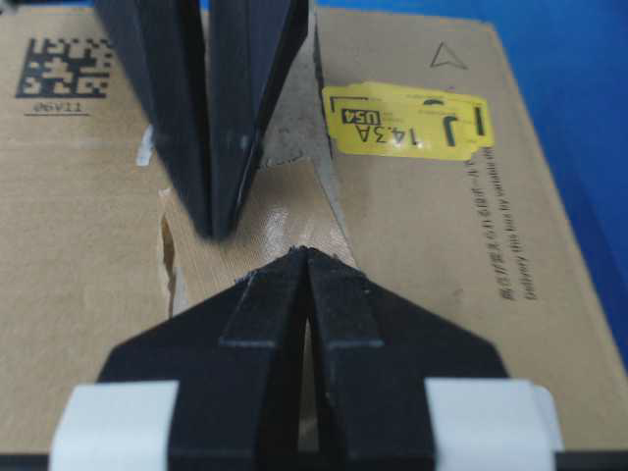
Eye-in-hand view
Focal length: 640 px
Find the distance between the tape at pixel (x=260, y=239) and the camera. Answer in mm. 180 mm
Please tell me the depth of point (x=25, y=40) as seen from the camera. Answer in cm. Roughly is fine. 23 cm
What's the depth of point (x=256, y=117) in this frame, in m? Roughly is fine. 0.14 m
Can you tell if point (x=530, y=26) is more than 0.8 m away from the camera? no
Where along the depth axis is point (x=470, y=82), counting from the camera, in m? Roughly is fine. 0.24 m
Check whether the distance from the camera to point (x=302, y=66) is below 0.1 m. no
